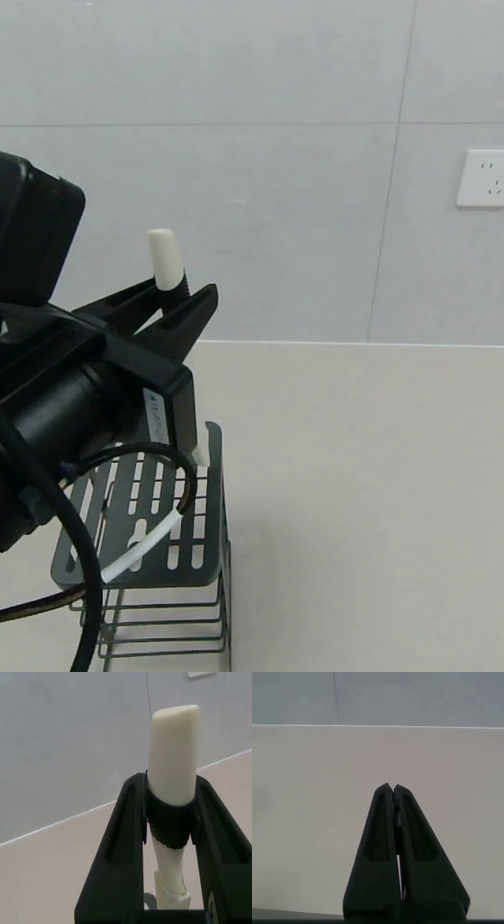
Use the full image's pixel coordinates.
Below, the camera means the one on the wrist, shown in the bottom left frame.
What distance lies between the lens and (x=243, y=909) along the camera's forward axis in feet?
0.19

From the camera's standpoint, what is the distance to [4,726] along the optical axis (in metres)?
0.44

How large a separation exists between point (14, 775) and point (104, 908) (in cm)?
46.7

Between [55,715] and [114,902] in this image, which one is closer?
[114,902]

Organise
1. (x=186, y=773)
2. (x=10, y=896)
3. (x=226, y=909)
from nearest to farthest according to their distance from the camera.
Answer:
(x=226, y=909)
(x=186, y=773)
(x=10, y=896)

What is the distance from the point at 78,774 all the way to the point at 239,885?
0.49 metres

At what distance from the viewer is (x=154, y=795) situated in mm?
100

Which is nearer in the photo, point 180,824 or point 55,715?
point 180,824

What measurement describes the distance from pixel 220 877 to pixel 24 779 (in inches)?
18.88

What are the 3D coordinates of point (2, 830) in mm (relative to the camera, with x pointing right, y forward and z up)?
(-233, 532, -63)

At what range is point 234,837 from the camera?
80 millimetres

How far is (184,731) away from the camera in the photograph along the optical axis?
84mm

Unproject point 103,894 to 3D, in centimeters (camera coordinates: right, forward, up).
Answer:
(-0.5, 6.5, -2.3)

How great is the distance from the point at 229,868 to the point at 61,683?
0.44 metres

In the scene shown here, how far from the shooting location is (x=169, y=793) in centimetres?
9.6

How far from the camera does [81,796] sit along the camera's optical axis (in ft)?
1.86

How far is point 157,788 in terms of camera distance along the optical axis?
98 millimetres

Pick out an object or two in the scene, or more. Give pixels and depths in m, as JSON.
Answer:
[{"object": "handle", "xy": [173, 747], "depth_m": 0.086}]
